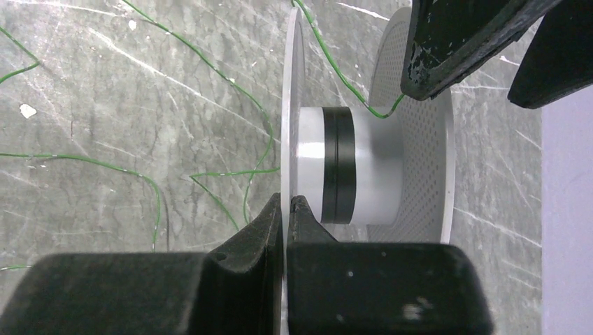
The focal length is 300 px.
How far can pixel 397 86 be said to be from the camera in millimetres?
173

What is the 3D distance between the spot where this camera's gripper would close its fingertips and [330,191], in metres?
0.035

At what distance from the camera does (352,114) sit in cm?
18.5

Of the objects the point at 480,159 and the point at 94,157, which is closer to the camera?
the point at 94,157

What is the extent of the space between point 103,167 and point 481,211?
0.445 meters

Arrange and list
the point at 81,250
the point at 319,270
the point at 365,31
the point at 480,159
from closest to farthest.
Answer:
the point at 319,270, the point at 81,250, the point at 365,31, the point at 480,159

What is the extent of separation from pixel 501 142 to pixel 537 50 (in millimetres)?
368

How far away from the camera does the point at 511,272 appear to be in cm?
42.8

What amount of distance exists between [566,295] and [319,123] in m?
0.488

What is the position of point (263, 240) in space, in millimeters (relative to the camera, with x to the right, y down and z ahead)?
(-12, 22, 91)

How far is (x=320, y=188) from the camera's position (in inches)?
6.90

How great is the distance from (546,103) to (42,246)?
0.329 metres

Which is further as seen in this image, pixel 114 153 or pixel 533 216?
pixel 533 216

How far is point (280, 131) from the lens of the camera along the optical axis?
0.308 metres

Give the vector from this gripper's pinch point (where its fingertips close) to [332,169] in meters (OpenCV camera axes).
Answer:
(0.023, -0.017, 0.024)

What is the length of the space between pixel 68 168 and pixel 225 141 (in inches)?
4.94

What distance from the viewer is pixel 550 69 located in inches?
4.62

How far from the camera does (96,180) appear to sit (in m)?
0.246

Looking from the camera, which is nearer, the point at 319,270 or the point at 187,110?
the point at 319,270

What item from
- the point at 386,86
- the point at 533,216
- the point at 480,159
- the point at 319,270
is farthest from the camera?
the point at 533,216

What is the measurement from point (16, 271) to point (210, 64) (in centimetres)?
22.3

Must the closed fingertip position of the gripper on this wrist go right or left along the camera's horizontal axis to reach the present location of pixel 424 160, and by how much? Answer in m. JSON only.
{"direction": "right", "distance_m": 0.062}

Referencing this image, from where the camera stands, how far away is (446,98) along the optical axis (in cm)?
12.0

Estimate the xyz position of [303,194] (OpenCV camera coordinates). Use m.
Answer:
(0.001, 0.016, 0.176)

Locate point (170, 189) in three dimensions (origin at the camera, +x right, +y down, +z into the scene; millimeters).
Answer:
(-115, 21, 267)

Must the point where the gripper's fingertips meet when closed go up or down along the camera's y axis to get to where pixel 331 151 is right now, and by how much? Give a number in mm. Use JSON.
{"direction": "up", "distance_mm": 27}

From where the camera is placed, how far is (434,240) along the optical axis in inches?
4.92
